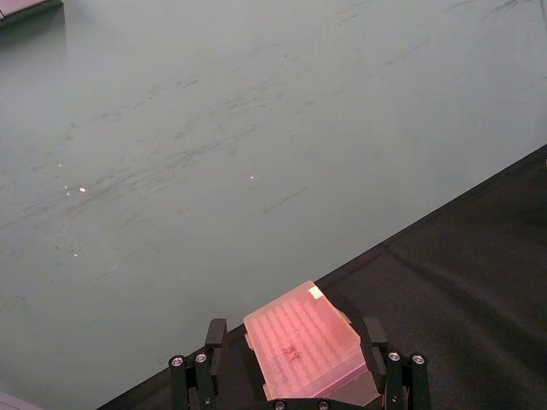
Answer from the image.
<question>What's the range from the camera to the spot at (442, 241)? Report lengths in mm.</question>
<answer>The camera is 391 millimeters from the spot at (442, 241).</answer>
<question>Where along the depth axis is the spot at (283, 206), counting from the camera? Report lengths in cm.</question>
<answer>It's roughly 76.7 centimeters from the lens.</answer>
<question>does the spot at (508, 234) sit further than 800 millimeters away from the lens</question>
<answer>no</answer>
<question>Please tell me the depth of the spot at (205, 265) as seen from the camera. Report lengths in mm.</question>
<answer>Depth: 731 millimeters.</answer>
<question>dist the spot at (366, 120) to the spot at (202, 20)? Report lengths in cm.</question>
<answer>They're about 41.4 centimeters apart.</answer>
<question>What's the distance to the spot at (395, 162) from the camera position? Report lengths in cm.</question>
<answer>Roughly 84.3 centimeters.</answer>
